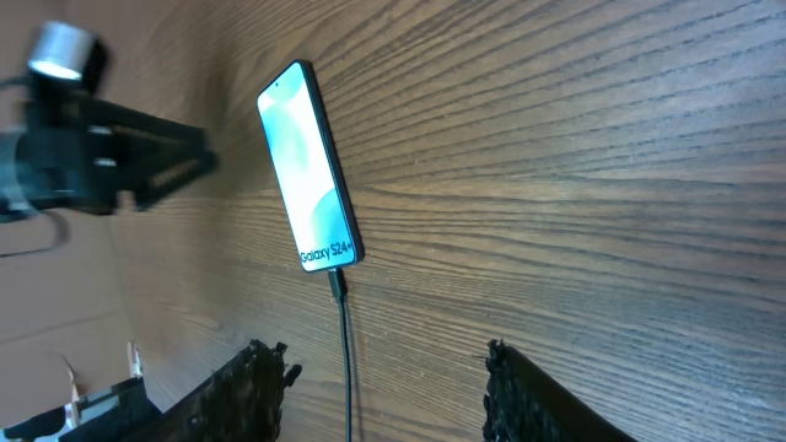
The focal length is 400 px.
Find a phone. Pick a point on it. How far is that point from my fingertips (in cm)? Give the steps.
Where the fingertips would meet: pixel (388, 365), depth ≈ 9.5 cm
Phone: pixel (317, 204), depth ≈ 30.9 cm
Forward = object depth - fingertip depth = 30.9 - 9.5 = 21.4 cm
Right of the fingertips ≈ -5.6 cm
Down from the fingertips ≈ -4.6 cm
Distance = √(forward² + right² + down²) = √(21.4² + (-5.6)² + (-4.6)²) = 22.6 cm
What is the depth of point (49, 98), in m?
0.266
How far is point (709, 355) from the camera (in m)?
0.163
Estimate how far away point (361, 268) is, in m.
0.300
